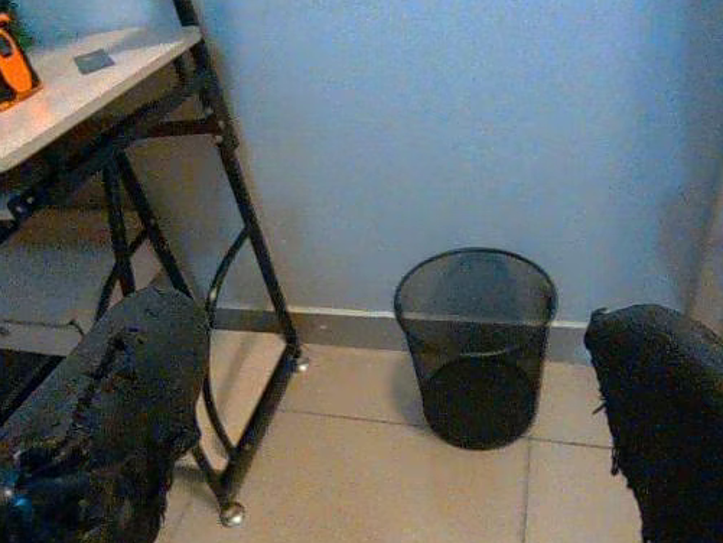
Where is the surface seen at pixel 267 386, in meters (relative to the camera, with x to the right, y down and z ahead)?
(-0.186, 0.228, 1.149)

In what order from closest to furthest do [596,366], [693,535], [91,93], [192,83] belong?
1. [693,535]
2. [596,366]
3. [91,93]
4. [192,83]

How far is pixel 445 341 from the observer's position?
112.1 centimetres

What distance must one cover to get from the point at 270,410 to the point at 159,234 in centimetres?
40.6

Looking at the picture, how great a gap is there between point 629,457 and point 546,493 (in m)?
0.944

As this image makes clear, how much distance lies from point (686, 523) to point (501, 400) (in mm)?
925

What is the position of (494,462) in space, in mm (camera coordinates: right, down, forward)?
(225, 324, 984)

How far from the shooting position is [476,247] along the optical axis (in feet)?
3.342

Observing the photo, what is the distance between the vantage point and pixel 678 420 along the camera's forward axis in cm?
7.4

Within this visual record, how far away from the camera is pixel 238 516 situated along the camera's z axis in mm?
980

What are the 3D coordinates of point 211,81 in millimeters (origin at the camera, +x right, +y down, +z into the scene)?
(-232, -294, 893)

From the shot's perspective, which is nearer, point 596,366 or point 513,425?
point 596,366

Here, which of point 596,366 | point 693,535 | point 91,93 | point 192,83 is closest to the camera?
point 693,535

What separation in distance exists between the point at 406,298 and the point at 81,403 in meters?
0.983

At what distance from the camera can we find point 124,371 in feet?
0.234

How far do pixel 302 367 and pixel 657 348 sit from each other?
3.875 feet

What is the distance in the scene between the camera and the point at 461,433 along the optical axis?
99.1cm

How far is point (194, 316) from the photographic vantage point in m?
0.092

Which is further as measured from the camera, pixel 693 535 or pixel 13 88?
pixel 13 88

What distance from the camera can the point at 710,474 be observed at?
6.8 centimetres

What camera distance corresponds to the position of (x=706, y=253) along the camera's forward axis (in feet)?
2.574

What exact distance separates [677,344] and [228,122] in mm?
949

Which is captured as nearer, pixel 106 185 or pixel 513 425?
pixel 106 185
